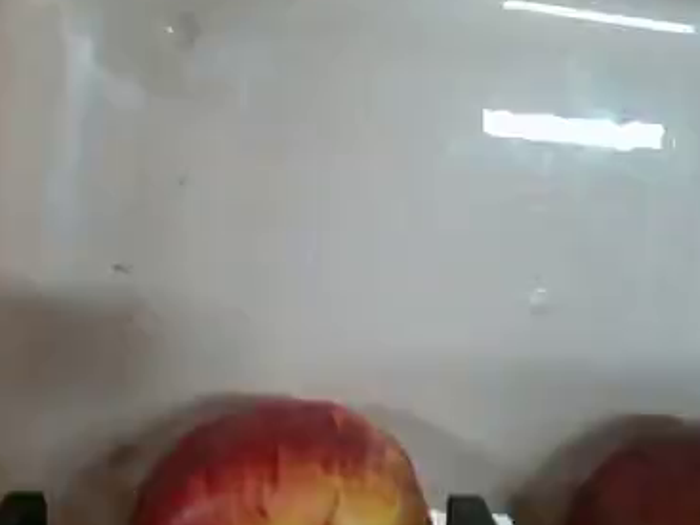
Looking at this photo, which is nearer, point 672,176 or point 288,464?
point 288,464

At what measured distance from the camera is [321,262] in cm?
19.3

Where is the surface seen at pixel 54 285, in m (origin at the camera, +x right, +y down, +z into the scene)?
(-0.077, 0.006, 0.188)

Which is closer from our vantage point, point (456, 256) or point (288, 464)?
point (288, 464)

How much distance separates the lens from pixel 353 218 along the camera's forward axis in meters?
0.19

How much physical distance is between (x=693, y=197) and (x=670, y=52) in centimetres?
3.7

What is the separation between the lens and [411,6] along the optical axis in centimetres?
19.0

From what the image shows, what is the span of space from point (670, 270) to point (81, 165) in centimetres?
15.5

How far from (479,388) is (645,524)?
0.05m

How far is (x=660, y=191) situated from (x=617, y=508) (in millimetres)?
81

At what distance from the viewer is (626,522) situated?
16.7cm

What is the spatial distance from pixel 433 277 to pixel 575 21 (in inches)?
2.92

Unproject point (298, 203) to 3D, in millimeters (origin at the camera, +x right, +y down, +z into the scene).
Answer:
(-14, -15, 192)

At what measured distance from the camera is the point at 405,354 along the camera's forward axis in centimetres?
19.6

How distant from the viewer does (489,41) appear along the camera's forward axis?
0.19m

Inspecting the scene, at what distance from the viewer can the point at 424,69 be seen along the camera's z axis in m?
0.19

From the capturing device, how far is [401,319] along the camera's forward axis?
7.68 inches

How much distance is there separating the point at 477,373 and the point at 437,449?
2.3 centimetres

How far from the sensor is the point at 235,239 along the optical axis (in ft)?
0.63

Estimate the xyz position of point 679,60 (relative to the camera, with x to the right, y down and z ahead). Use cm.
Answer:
(8.4, -5.2, 19.6)
